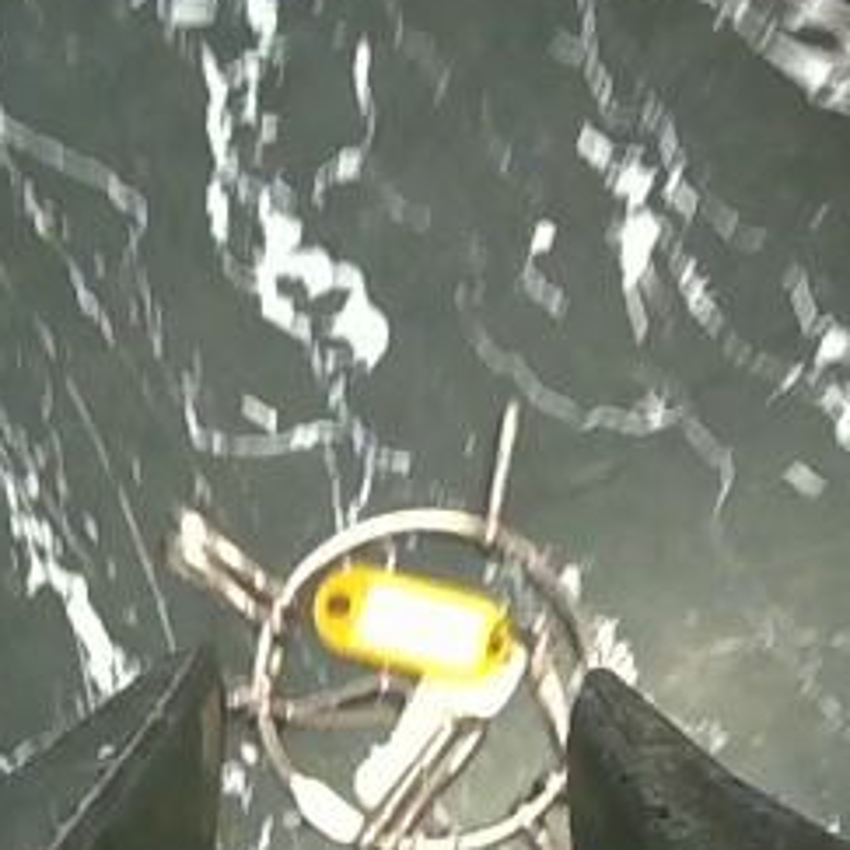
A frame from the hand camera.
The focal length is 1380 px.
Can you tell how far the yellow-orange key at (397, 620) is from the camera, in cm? Maybe 33.3 centimeters.
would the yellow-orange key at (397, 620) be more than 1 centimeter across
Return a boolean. True
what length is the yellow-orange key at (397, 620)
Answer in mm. I'd guess 48 millimeters.
